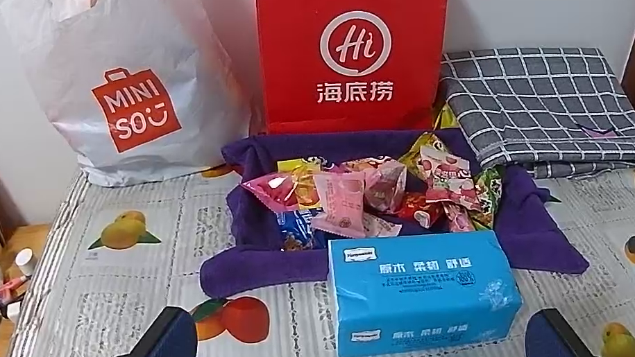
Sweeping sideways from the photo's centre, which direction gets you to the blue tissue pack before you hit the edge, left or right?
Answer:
Right
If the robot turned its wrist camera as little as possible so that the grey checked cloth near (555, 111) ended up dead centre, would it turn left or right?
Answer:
Right
